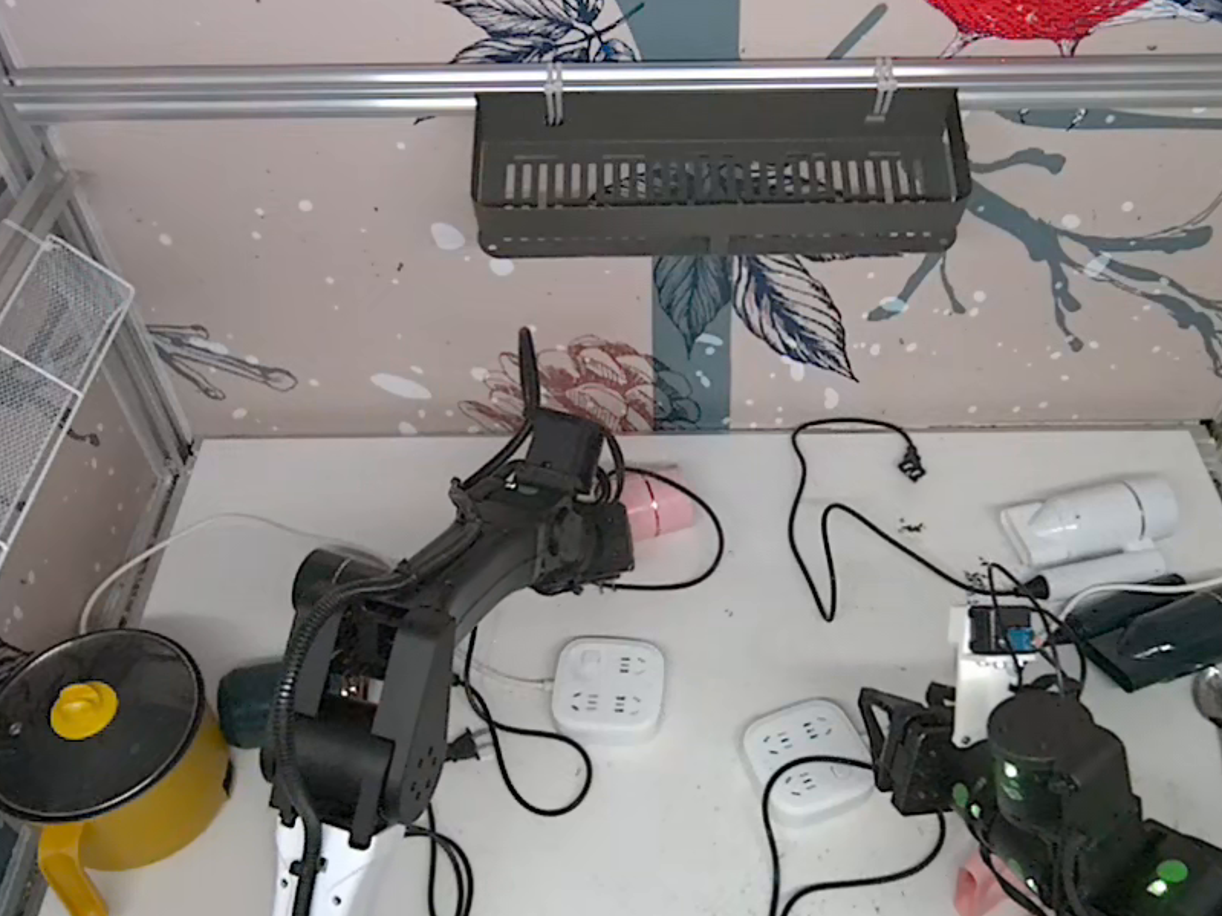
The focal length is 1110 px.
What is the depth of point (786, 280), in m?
1.138
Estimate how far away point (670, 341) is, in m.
1.193
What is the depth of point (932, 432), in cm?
125.4
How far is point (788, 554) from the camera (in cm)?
112.7
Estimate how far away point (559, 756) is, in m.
0.981
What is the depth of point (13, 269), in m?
0.892
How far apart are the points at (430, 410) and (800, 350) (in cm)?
41.7
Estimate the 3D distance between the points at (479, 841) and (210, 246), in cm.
63.3
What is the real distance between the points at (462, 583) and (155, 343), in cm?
66.1
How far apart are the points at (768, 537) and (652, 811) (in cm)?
32.4
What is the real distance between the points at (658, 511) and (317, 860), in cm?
54.9
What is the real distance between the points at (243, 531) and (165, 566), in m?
0.083
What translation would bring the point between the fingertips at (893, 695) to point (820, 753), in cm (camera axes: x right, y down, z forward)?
-3.3, 6.9, 13.0
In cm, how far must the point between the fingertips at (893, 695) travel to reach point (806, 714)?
16.9
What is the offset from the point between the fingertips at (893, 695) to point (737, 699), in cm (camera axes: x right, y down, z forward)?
-9.9, 3.1, 18.2
